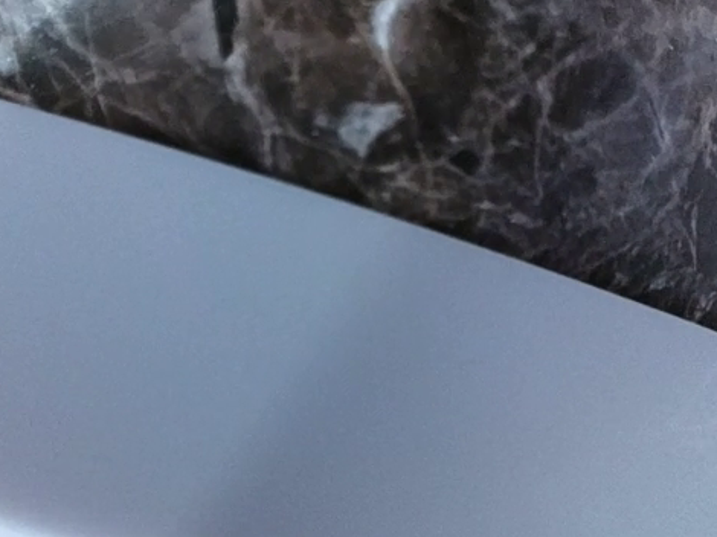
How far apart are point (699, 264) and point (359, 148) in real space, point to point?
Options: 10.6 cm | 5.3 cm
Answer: 5.3 cm
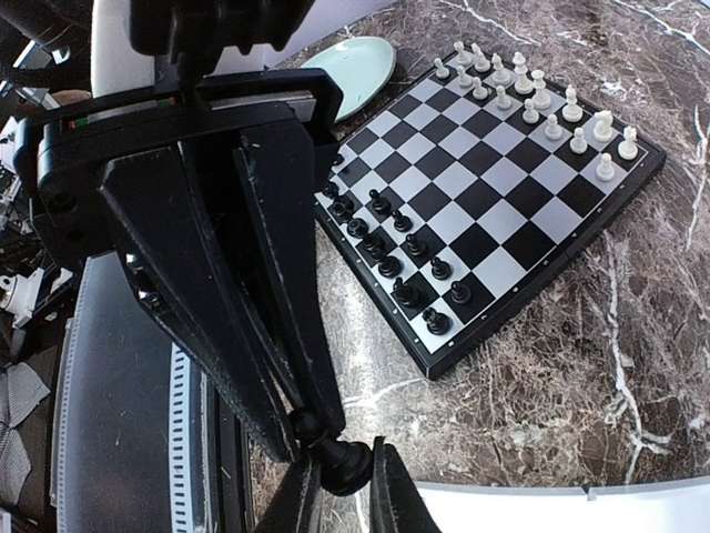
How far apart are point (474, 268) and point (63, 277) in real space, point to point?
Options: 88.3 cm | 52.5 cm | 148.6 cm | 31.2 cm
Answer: 88.3 cm
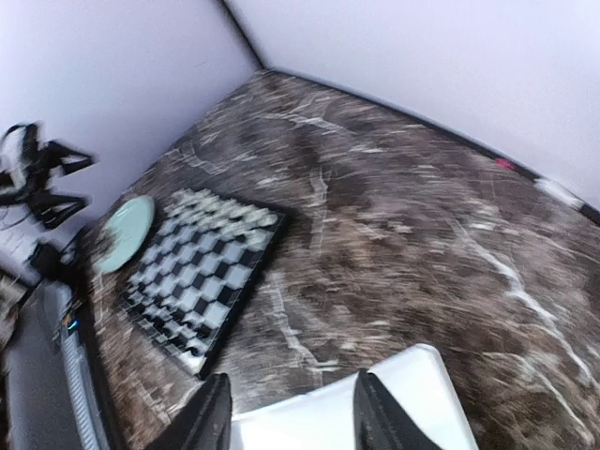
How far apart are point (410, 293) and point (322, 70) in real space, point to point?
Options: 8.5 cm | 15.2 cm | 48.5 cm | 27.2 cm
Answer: 48.5 cm
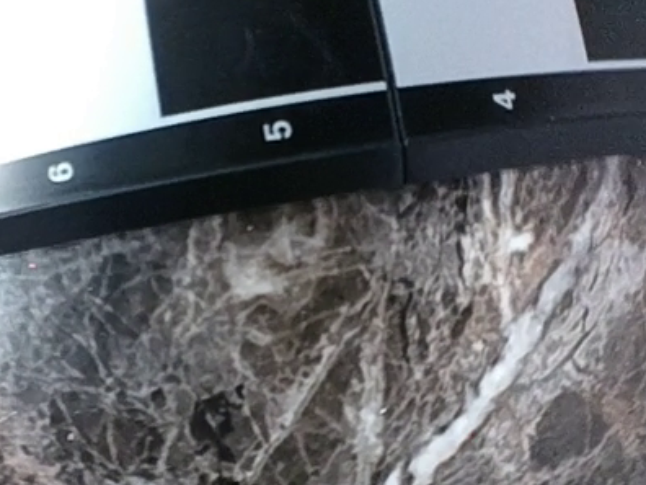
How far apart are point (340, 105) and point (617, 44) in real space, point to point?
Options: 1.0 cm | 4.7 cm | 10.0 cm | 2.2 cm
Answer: 4.7 cm
